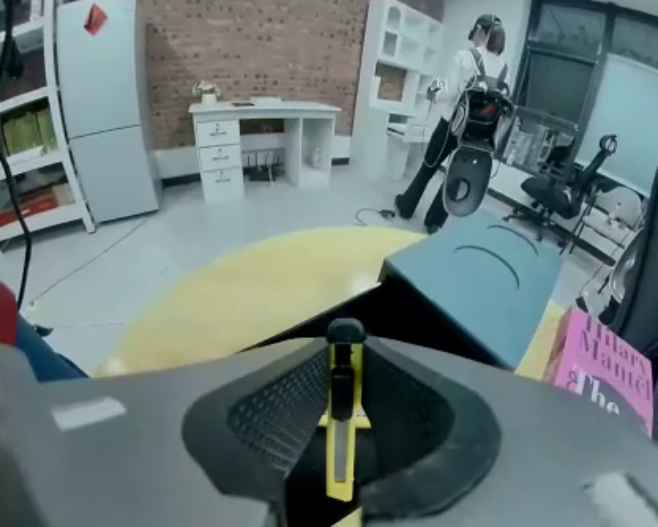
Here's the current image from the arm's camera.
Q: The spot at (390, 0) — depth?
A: Roughly 137.6 cm.
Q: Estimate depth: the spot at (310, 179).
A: Roughly 215.3 cm.
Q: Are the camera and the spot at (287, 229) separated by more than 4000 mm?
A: No.
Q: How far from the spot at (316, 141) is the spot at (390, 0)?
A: Roughly 164.1 cm.
